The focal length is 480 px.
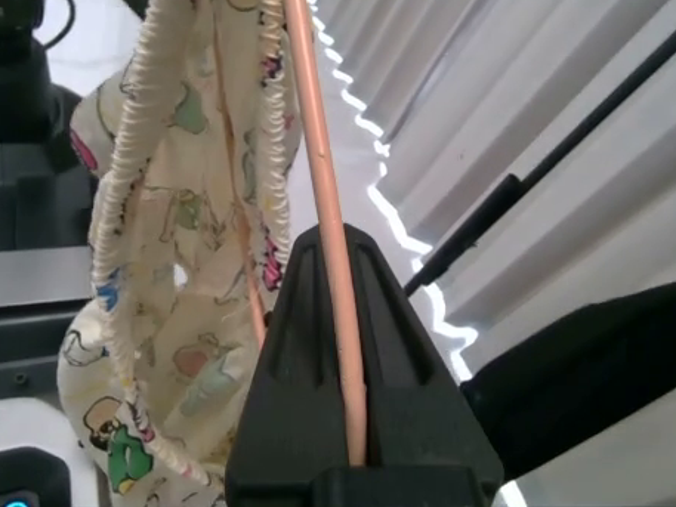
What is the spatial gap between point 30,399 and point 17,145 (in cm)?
23.0

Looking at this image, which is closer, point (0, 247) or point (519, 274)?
point (0, 247)

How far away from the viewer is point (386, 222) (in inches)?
72.49

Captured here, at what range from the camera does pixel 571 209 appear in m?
1.331

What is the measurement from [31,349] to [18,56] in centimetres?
23.4

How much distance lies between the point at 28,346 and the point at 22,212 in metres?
0.117

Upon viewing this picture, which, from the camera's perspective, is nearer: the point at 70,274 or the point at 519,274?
the point at 70,274

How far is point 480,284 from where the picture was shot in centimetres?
157.4

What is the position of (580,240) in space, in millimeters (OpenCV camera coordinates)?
(645, -35, 1333)

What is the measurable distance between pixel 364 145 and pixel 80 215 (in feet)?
5.932

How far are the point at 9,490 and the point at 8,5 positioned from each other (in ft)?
1.106

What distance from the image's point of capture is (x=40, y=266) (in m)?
0.342

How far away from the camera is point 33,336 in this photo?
322 millimetres

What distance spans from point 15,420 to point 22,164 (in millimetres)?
224

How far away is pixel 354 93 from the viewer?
2.359 meters

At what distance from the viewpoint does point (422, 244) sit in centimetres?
182.9

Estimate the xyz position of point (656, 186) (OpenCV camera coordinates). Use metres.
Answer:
(0.729, -0.153, 1.158)

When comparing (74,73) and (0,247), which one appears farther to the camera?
(74,73)

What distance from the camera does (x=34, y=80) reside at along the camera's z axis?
1.229 ft

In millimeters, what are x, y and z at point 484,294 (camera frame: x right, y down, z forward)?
(467, 134, 1584)

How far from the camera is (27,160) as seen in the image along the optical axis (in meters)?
0.393
